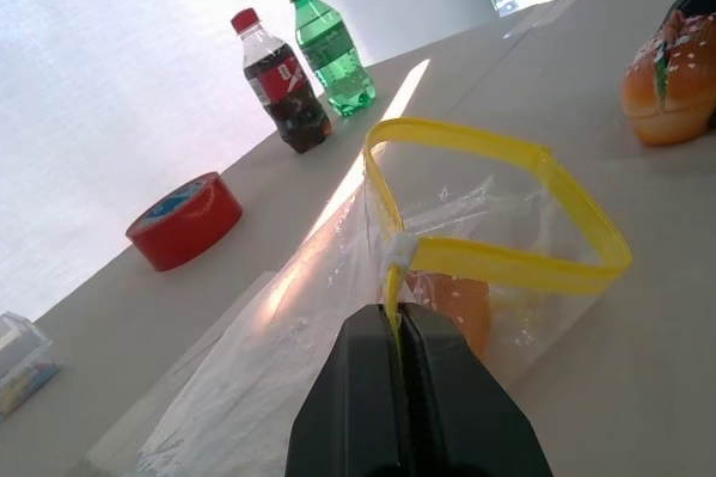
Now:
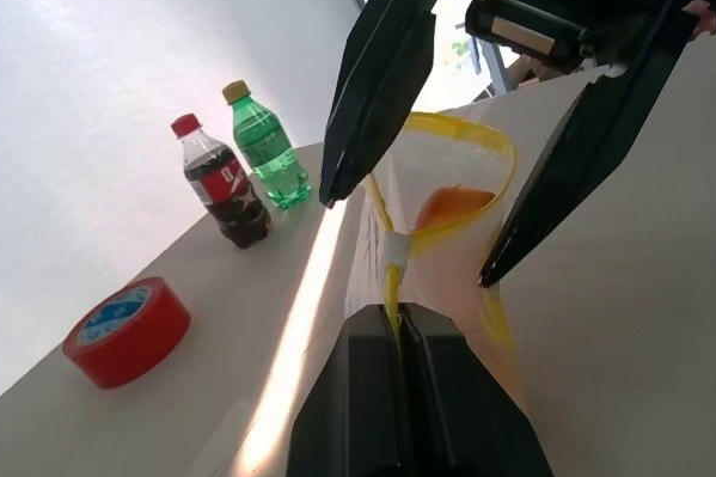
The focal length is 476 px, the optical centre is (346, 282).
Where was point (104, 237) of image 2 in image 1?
[183, 154]
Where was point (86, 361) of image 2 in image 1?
[143, 242]
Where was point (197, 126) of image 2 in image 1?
[256, 20]
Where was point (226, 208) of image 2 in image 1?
[282, 108]
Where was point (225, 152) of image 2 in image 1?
[283, 48]
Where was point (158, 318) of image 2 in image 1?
[209, 207]
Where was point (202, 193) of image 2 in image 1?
[260, 92]
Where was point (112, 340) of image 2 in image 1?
[167, 224]
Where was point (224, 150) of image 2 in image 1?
[282, 46]
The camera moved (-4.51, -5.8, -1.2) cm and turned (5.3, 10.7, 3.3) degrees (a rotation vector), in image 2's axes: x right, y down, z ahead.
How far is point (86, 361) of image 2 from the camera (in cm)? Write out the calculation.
Match in image 1: (143, 242)
Lens distortion: small
Without the rotation = (143, 242) rotated by (-5.3, -10.7, -3.3) degrees = (27, 300)
Shift in y = 300 - 361 = -61 px
Pixels from centre = 300 - 282 = 18 px
Depth = (focal length * move down - pixels from centre * move ahead) / shift = (476 * (-5.8) - 18 * (-1.2)) / (-61) = (-2760.8 - (-21.6)) / (-61) = -2739.2 / (-61) = 44.9 cm
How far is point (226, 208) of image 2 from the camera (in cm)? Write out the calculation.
Match in image 1: (282, 108)
Lens distortion: small
Without the rotation = (282, 108) rotated by (-5.3, -10.7, -3.3) degrees = (182, 156)
Shift in y = 156 - 208 = -52 px
Pixels from centre = 156 - 282 = -126 px
Depth = (focal length * move down - pixels from centre * move ahead) / shift = (476 * (-5.8) - (-126) * (-1.2)) / (-52) = (-2760.8 - 151.2) / (-52) = -2912 / (-52) = 56.0 cm
